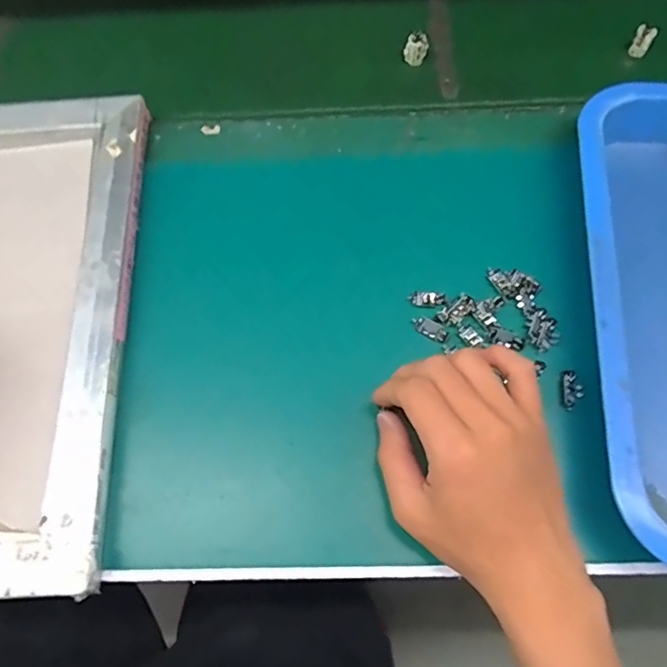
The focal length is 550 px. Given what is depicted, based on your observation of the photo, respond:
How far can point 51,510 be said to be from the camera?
1.054 ft

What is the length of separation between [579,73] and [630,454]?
13.68 inches

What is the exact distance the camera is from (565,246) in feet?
1.28

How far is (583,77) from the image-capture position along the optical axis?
0.48 m

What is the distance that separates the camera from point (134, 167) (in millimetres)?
423

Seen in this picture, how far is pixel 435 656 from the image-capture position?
877 mm

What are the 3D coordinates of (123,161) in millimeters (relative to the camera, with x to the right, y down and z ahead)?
(-160, -132, 420)

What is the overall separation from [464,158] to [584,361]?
18.5 cm

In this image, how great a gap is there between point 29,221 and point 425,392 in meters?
0.34

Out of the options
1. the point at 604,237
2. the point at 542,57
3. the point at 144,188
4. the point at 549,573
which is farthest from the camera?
the point at 542,57

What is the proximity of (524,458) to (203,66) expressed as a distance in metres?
0.47

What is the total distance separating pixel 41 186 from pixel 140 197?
8.8cm

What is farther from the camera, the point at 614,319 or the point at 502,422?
the point at 614,319

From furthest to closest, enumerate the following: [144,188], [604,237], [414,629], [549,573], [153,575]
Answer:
[414,629] > [144,188] > [604,237] > [153,575] > [549,573]

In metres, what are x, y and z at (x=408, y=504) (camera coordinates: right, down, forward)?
(0.041, 0.093, 0.301)

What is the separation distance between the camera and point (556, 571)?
0.28 metres

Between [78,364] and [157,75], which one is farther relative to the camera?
[157,75]

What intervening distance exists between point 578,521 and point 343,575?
0.15m

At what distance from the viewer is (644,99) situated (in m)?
0.40

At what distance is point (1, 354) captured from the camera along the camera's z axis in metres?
0.39

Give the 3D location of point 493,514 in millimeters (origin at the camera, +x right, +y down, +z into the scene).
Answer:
(78, 88, 267)

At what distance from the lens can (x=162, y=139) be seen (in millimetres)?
458

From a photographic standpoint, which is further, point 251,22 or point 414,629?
point 414,629
